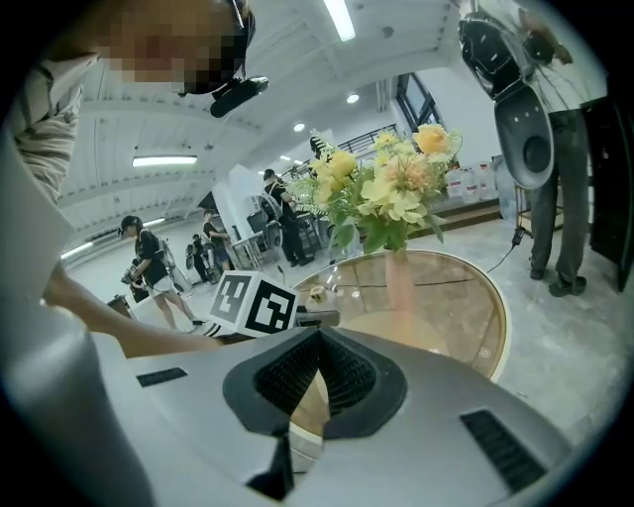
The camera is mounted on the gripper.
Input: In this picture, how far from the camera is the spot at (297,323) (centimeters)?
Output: roughly 18.5 centimeters
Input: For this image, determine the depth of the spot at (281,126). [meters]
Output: roughly 2.400 meters
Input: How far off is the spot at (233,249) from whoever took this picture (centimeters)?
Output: roughly 316.6 centimeters
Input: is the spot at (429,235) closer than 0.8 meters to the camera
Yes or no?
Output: no
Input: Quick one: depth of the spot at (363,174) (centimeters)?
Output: roughly 17.2 centimeters
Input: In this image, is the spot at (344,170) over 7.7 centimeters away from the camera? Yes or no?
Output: yes
